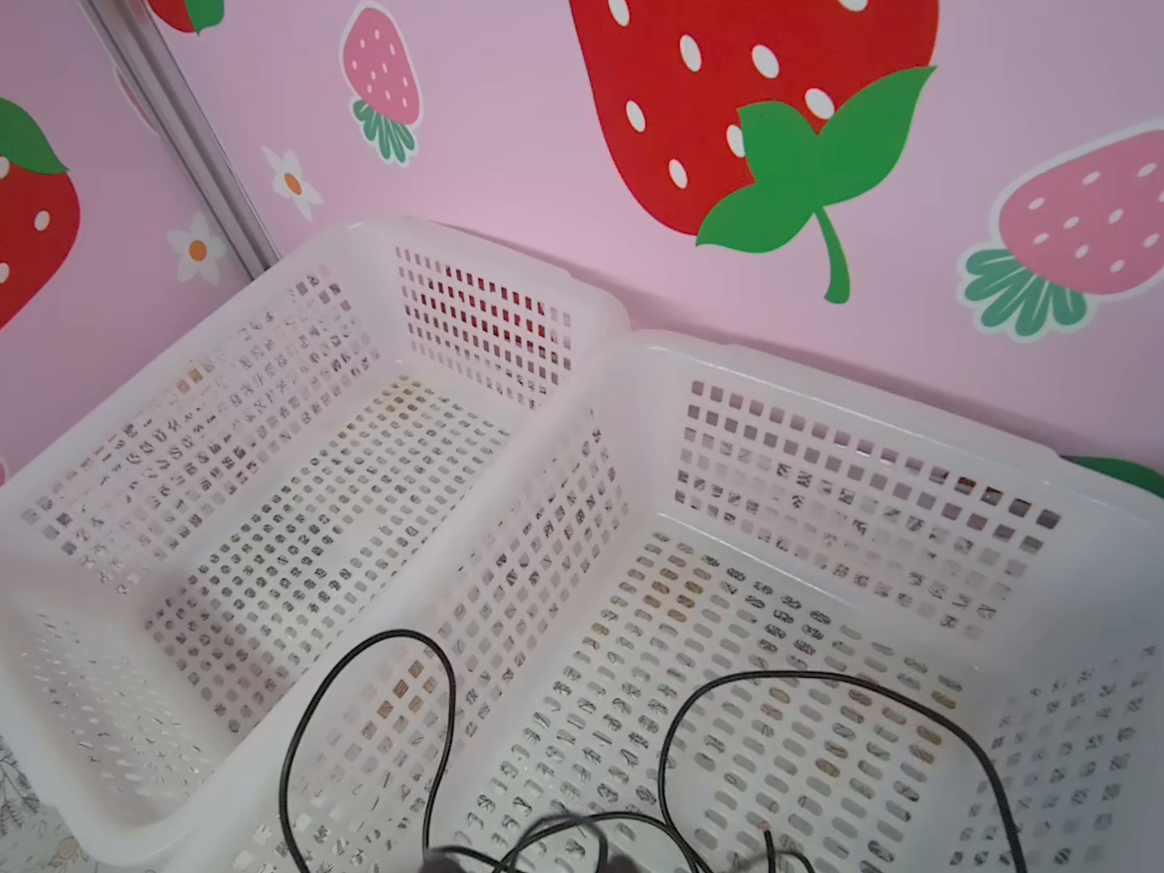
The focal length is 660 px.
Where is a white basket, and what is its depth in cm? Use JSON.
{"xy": [170, 561], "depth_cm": 45.5}
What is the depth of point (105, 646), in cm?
40.7
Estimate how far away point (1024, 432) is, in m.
0.351
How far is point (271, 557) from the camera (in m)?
0.450
